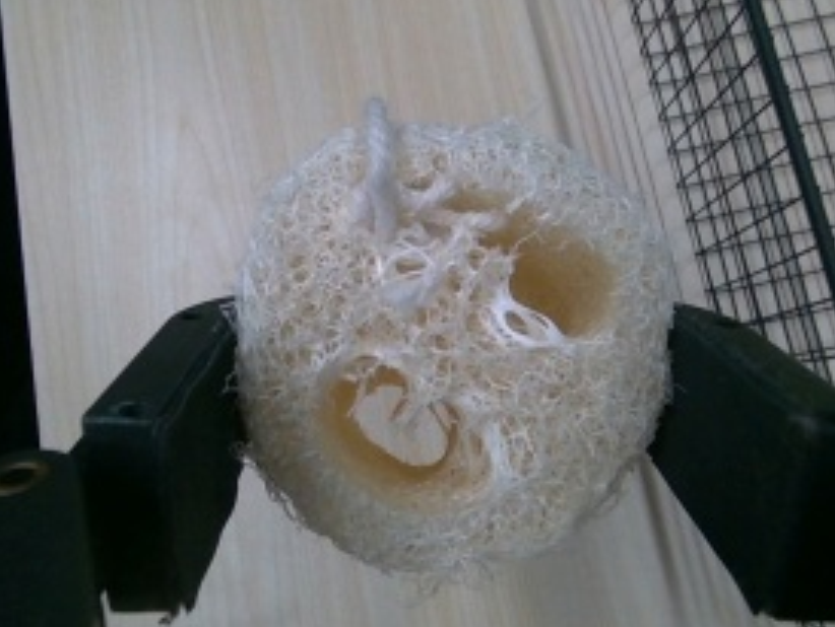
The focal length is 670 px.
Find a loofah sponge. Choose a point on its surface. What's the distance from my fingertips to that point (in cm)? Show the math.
Where the fingertips would meet: pixel (435, 330), depth ≈ 11.2 cm
Loofah sponge: pixel (452, 299), depth ≈ 7.0 cm
Forward = object depth - fingertip depth = 7.0 - 11.2 = -4.2 cm
Right of the fingertips ≈ -0.2 cm
Down from the fingertips ≈ -0.6 cm
Distance = √(forward² + right² + down²) = √((-4.2)² + (-0.2)² + (-0.6)²) = 4.2 cm
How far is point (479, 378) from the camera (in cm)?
7.0
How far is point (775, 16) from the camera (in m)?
0.246
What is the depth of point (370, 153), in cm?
7.0
